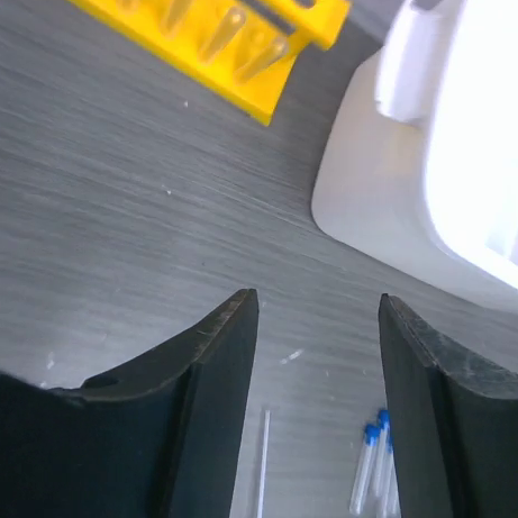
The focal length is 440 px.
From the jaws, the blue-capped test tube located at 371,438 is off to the right as seen in the photo.
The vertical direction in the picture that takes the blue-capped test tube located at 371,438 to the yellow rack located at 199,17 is up.
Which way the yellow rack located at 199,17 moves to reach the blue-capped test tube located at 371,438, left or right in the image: right.
